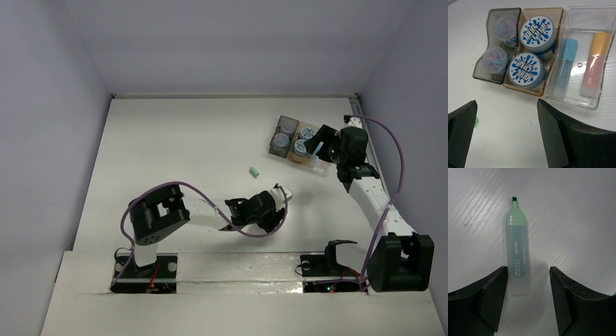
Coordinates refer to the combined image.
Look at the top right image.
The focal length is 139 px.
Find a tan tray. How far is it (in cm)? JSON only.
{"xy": [521, 89], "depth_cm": 24.5}
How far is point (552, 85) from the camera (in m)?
0.256
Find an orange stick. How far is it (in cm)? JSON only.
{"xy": [595, 63], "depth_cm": 23.7}
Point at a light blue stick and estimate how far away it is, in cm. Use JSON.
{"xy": [565, 66], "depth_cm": 26.1}
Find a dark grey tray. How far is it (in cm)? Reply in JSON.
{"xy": [479, 69], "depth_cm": 30.0}
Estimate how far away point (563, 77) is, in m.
0.261
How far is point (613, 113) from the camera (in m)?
0.237
